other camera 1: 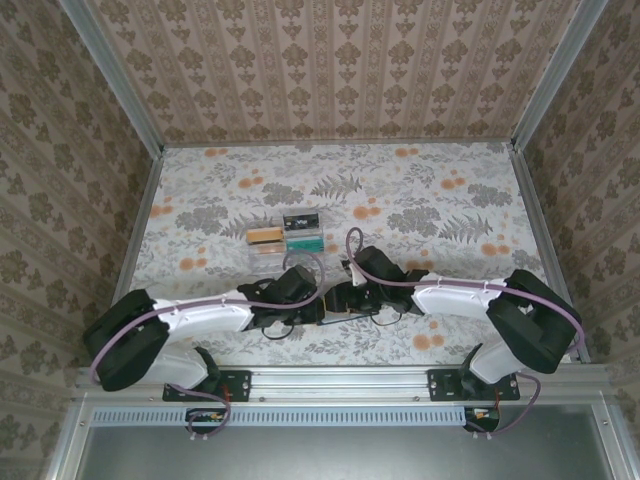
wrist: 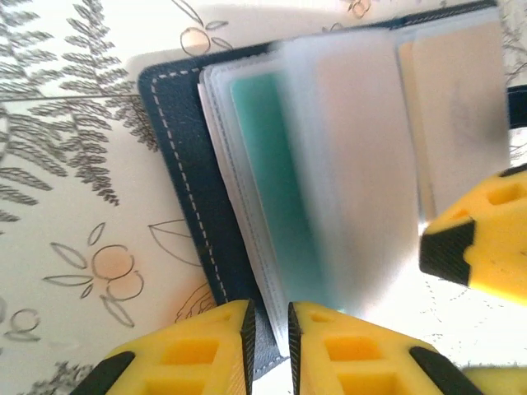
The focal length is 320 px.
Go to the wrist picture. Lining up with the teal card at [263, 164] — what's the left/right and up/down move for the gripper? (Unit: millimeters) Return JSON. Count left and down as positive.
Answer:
{"left_mm": 3, "down_mm": -39}
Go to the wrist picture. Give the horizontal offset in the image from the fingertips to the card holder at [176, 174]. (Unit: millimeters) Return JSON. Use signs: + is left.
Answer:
{"left_mm": 27}
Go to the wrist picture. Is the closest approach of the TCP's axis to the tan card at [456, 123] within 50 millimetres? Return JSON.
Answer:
{"answer": false}
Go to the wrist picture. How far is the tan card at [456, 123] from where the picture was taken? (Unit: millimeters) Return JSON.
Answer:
{"answer_mm": 138}
